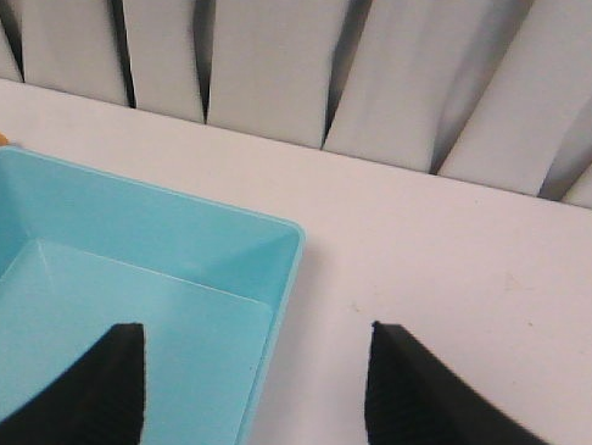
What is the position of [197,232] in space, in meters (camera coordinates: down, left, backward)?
(0.007, 0.074, -0.445)

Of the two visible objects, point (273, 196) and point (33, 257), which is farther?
point (273, 196)

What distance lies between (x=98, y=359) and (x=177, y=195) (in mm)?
332

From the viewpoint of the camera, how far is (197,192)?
22.17 inches

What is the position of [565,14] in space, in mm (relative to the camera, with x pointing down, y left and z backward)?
(-150, -194, -451)

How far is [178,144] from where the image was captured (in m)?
0.599

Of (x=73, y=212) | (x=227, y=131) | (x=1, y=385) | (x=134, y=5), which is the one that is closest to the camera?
(x=1, y=385)

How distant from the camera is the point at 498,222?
58.8cm

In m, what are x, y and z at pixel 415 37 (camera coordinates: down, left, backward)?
(-0.147, -0.095, -0.486)

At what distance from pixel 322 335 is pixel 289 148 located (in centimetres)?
21.5

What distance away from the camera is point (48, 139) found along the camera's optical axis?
22.83 inches

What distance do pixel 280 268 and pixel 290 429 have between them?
0.377ft

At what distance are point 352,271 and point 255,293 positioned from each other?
0.095 m

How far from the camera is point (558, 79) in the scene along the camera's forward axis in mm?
495

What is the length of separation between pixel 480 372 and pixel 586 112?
0.246 m

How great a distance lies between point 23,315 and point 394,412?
419mm

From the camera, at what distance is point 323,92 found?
0.560 metres

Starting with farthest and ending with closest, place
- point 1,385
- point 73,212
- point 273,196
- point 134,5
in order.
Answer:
point 273,196 → point 134,5 → point 73,212 → point 1,385

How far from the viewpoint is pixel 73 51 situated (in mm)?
575

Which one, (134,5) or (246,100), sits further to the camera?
(246,100)

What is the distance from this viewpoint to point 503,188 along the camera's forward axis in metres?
0.617

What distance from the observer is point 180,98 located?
59.9 centimetres

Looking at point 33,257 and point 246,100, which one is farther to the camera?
point 246,100
